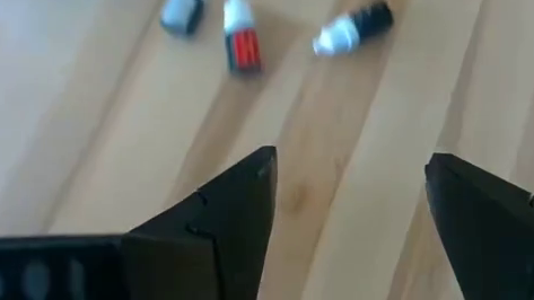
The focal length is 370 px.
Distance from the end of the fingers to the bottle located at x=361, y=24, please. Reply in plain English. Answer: From the fingertips, the distance to the bottle located at x=361, y=24 comes to 125 mm.
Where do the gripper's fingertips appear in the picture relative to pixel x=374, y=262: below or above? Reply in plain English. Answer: In the picture, the gripper's fingertips are above pixel x=374, y=262.
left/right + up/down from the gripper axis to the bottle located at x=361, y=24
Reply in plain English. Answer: In the gripper's own frame, pointing the fingers straight at the bottle located at x=361, y=24 calls for a shift of 13 mm to the right and 24 mm up.
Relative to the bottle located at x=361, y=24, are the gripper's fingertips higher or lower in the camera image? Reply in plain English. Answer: The gripper's fingertips are lower in the camera image.
